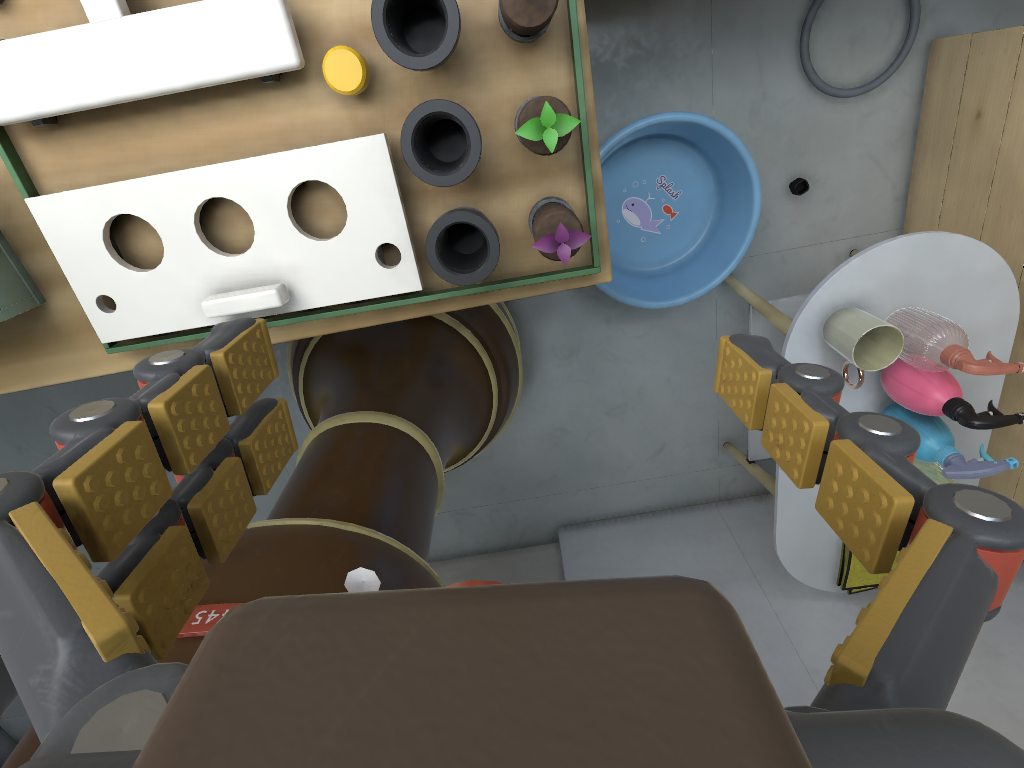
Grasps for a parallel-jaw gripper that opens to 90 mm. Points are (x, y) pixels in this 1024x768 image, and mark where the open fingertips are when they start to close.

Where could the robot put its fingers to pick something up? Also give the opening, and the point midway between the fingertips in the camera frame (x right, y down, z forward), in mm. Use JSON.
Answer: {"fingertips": [[240, 273], [258, 317]], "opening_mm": 36, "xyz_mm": [-201, -67, 420]}

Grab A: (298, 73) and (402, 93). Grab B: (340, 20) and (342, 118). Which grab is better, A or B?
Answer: B

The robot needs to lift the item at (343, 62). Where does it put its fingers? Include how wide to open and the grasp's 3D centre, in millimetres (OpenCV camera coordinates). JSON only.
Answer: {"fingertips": [[312, 22], [386, 119]], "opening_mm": 71, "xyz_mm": [-109, -211, 371]}

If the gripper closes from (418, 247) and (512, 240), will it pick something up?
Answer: Yes

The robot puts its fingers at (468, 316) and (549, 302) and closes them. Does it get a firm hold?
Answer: No

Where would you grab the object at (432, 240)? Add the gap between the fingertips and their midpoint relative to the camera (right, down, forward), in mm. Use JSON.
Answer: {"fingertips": [[416, 225], [512, 253]], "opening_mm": 73, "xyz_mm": [-35, -108, 409]}

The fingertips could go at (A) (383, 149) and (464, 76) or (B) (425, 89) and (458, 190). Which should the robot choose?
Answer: B

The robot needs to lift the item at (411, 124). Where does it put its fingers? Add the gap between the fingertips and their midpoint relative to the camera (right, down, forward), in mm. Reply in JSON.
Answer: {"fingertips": [[416, 87], [471, 190]], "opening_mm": 74, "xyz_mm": [-46, -167, 379]}

